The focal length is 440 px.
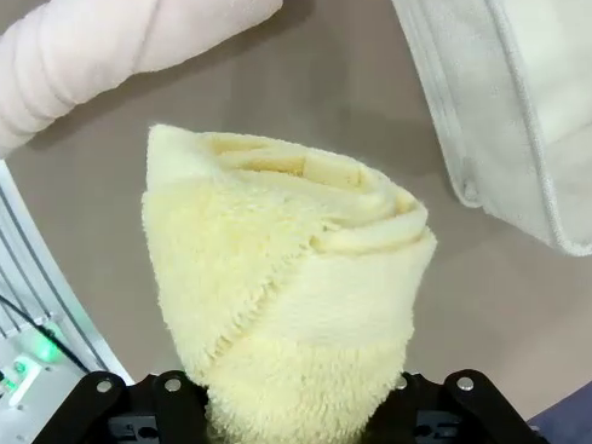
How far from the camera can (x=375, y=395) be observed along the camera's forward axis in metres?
0.102

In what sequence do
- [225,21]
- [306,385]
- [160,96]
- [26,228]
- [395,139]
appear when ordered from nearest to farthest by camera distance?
[306,385], [225,21], [160,96], [395,139], [26,228]

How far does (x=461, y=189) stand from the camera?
324 mm

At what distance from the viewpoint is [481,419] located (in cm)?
9.4

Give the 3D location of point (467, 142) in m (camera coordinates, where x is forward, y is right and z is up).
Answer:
(0.276, 0.115, 0.053)

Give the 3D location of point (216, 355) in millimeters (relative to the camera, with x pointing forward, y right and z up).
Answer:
(99, -19, -31)

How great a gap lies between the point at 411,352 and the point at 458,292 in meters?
0.069

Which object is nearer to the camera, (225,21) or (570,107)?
(225,21)

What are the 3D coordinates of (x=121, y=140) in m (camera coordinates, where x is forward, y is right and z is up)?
(0.295, -0.125, 0.058)

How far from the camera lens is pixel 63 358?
49.3 cm

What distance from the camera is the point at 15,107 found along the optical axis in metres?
0.217

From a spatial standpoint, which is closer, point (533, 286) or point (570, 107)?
point (570, 107)

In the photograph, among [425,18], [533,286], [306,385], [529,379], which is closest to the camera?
[306,385]

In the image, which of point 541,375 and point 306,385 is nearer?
point 306,385

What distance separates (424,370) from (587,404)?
2116 millimetres

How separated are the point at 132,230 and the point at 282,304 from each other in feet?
0.836

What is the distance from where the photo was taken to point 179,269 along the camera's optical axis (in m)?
0.103

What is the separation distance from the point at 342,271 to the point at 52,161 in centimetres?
28.6

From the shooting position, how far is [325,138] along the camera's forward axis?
1.013 feet

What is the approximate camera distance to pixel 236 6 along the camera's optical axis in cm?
22.4

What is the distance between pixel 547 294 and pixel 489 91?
0.248 meters

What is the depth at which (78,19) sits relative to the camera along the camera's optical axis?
0.203m

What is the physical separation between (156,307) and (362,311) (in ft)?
0.910
